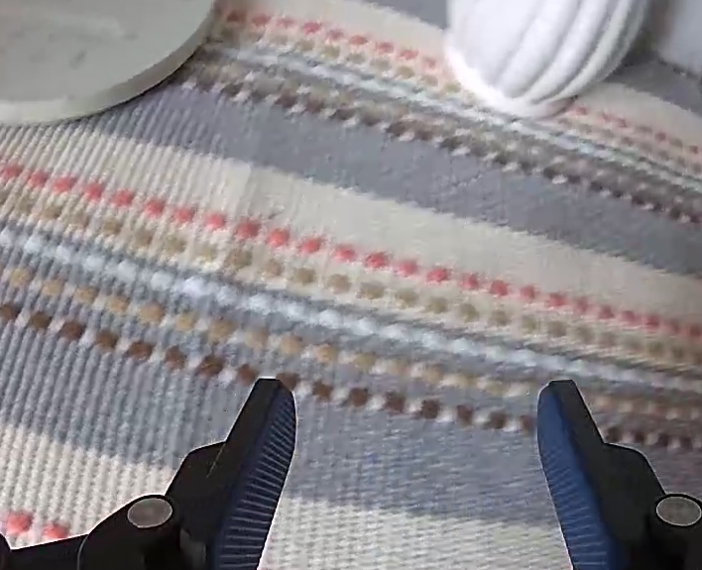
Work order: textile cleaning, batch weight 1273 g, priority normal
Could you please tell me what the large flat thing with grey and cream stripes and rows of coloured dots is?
It is a striped textile, such as a rug or mat.
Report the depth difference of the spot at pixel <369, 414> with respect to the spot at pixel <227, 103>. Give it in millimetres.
-49
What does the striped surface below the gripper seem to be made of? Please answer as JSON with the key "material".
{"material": "woven fabric"}
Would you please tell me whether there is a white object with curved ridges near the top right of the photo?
Yes, there is a white object with curved ridges near the top right.
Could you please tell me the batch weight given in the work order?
1273 g
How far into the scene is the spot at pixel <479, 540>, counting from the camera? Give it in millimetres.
193
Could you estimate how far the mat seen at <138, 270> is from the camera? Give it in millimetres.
213
